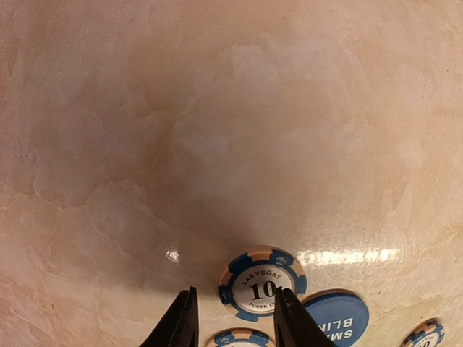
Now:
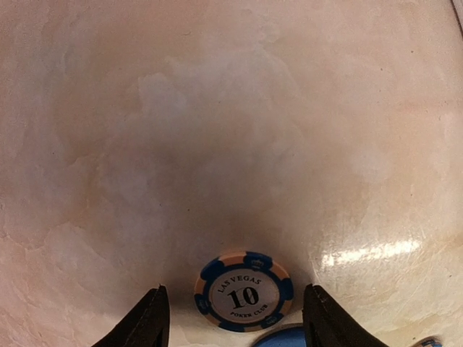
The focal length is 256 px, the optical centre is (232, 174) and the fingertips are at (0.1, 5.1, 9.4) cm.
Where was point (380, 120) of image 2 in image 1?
[421, 119]
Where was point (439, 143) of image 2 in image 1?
[459, 146]
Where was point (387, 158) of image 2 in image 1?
[423, 151]
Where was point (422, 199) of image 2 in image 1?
[443, 189]
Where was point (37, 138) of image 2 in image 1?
[101, 87]
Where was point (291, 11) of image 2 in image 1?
[366, 19]
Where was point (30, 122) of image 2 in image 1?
[94, 70]
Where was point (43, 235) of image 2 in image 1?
[87, 192]
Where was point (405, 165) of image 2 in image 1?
[435, 159]
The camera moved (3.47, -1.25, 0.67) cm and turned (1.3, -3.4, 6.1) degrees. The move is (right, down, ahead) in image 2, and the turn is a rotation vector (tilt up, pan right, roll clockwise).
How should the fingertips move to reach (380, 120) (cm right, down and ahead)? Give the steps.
In image 1: (421, 119)
Lens distortion: too large to triangulate
Depth by eye ≈ 8.3 cm
Right of the camera ≈ 5.5 cm
Down from the camera ≈ -2.0 cm
From the fingertips = (right, down, depth) − fingertips = (5.5, -2.0, 8.3) − (0.1, 5.1, 9.4) = (5.4, -7.1, -1.1) cm
Between the fingers? no
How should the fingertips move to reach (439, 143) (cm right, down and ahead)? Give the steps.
In image 1: (459, 146)
Lens distortion: too large to triangulate
Depth by eye ≈ 8.2 cm
Right of the camera ≈ 8.7 cm
Down from the camera ≈ -1.3 cm
From the fingertips = (right, down, depth) − fingertips = (8.7, -1.3, 8.2) − (0.1, 5.1, 9.4) = (8.6, -6.4, -1.2) cm
Between the fingers? no
